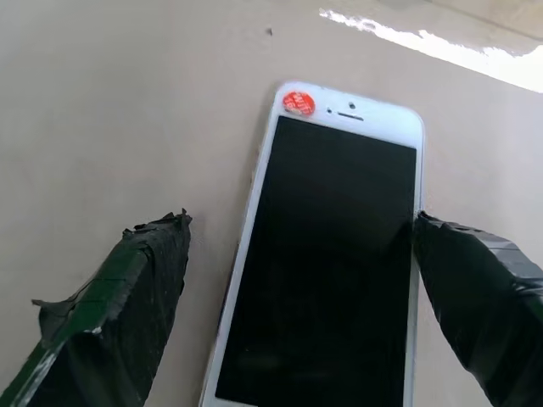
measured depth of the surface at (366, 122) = 4.9in.
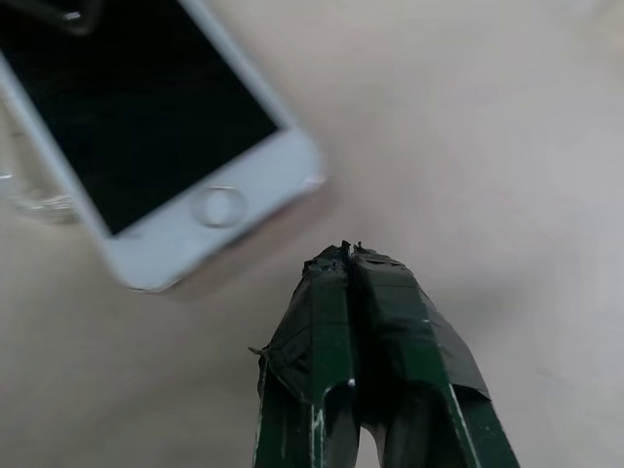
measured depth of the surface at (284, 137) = 4.3in.
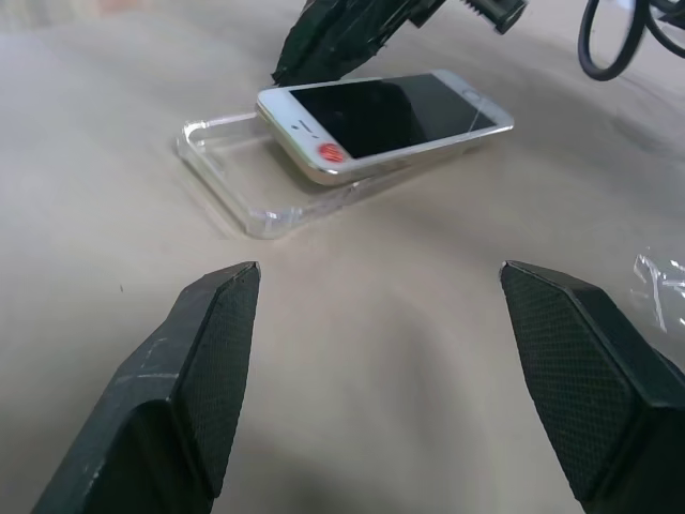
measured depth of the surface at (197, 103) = 7.2in.
